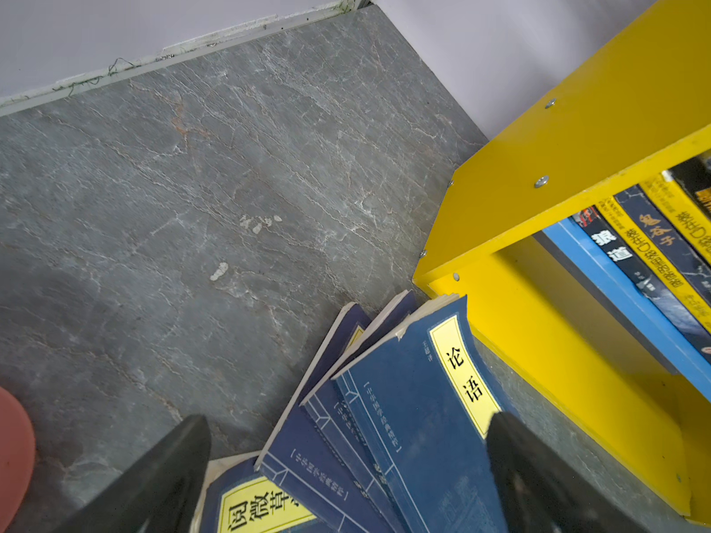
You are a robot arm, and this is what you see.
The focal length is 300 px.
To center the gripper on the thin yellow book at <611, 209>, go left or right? To reach the thin yellow book at <611, 209>, the hand has to go right.
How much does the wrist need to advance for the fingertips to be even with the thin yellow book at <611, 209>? The along-axis distance from the fingertips to the thin yellow book at <611, 209> works out to 130 mm.
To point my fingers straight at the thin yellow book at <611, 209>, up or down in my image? In the gripper's camera frame, the direction toward the thin yellow book at <611, 209> is up.
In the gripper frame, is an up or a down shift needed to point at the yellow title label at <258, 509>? To aim directly at the yellow title label at <258, 509>, the end effector must shift, in its own frame, down.
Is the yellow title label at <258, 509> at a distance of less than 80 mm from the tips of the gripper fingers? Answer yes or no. No.
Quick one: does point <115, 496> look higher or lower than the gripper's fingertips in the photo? Point <115, 496> is lower in the photo.
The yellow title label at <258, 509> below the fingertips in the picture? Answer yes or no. Yes.
